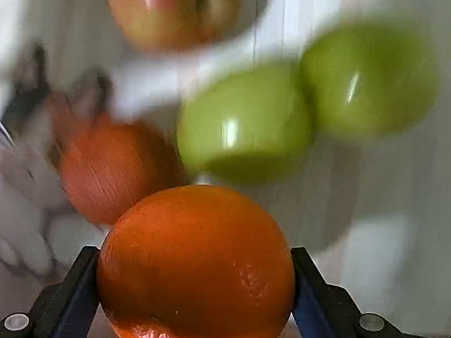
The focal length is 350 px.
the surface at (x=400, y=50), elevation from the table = 46 millimeters
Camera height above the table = 165 millimeters
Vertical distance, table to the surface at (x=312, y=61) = 43 millimeters
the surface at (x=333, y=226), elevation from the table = 0 millimeters
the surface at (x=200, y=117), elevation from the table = 45 millimeters
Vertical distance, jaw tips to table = 44 millimeters
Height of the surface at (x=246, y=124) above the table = 46 millimeters
